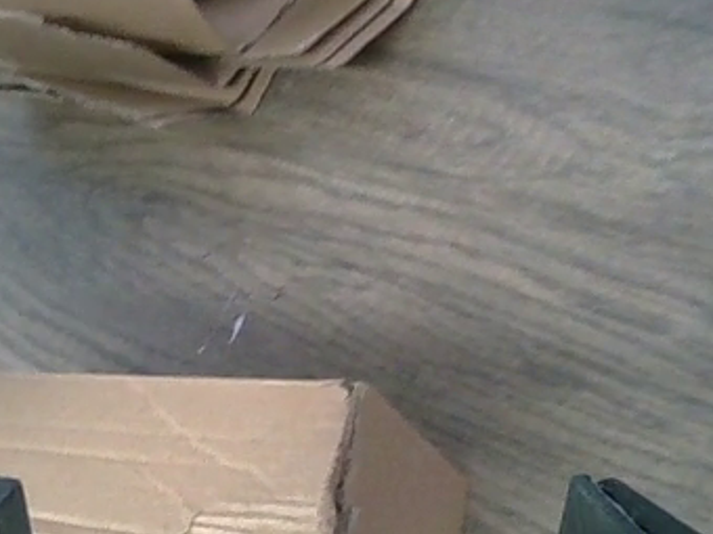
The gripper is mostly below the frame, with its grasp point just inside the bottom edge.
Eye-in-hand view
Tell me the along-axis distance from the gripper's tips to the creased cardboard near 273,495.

7.5cm in the pointing direction.

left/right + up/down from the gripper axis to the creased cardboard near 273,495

It's 0.4cm left and 6.4cm down in the gripper's frame.

